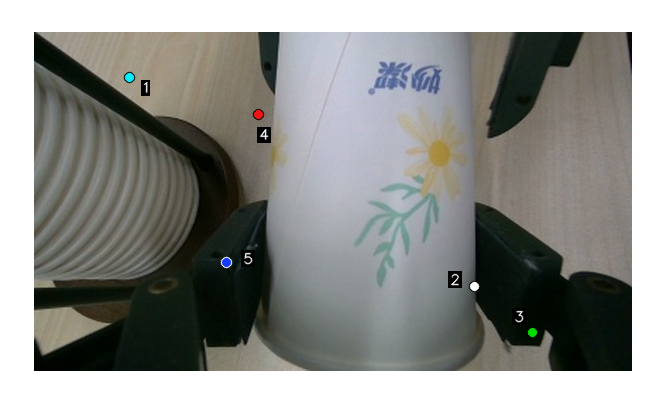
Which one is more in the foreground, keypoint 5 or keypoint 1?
The closer one is keypoint 5.
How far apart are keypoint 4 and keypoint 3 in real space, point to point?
Best guess: 154 mm.
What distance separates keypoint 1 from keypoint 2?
About 230 mm apart.
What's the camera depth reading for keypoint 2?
It's 68 mm away.
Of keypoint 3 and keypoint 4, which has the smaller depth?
Keypoint 3 is the nearer one.
